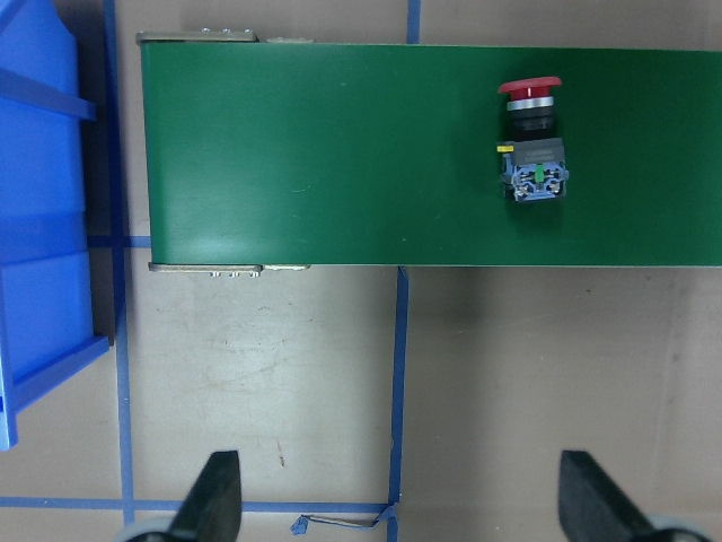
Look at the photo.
Prompt: Between the point at (223, 269) and the point at (34, 505), which is further from where the shot was taken?
Response: the point at (34, 505)

Prompt: checking depth order, the point at (538, 239) or the point at (572, 331) nearer the camera?
Response: the point at (538, 239)

Prompt: Which of the point at (616, 246) and the point at (167, 519) is at the front, depth-wise?
Response: the point at (616, 246)

Prompt: How much distance separates the camera from the point at (485, 269)? Report lengths in cm.
Response: 44.7 centimeters

